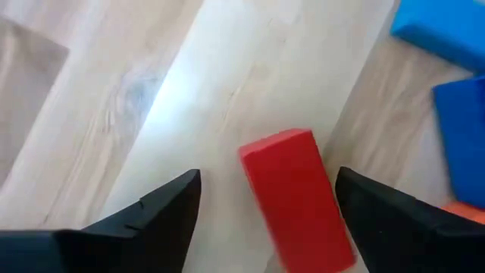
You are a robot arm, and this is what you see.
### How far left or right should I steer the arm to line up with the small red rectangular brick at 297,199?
right 1cm

